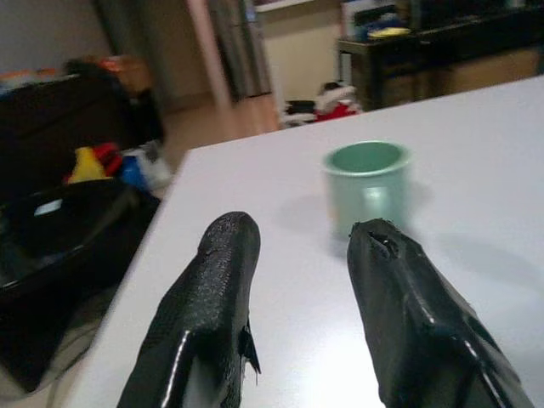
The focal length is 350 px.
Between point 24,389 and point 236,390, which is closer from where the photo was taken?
point 236,390

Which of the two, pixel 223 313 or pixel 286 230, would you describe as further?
pixel 286 230

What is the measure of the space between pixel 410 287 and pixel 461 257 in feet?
0.921

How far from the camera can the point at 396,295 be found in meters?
0.067

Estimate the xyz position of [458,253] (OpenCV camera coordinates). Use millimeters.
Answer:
(164, 43, 311)

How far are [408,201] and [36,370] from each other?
4.002 feet

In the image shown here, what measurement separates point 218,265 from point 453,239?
31.6 centimetres

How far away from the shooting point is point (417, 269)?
0.068 meters

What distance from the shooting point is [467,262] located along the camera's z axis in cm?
30.0

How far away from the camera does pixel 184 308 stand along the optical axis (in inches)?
2.40

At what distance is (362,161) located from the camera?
37.2 centimetres

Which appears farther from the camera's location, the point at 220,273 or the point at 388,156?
the point at 388,156

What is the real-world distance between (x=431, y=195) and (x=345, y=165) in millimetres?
111

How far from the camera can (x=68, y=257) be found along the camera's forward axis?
0.941 meters

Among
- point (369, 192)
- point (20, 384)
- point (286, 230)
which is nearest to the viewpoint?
point (369, 192)

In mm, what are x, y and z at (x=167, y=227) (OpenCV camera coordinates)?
(-144, 29, 462)

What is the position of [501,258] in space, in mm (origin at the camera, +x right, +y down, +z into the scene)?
(193, 45, 296)

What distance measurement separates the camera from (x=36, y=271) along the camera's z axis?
0.893m

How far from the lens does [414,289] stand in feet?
0.210

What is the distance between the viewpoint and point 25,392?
102.5 cm

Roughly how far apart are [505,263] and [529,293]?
0.113 ft

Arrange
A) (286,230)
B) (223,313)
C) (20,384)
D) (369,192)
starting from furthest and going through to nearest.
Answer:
(20,384), (286,230), (369,192), (223,313)
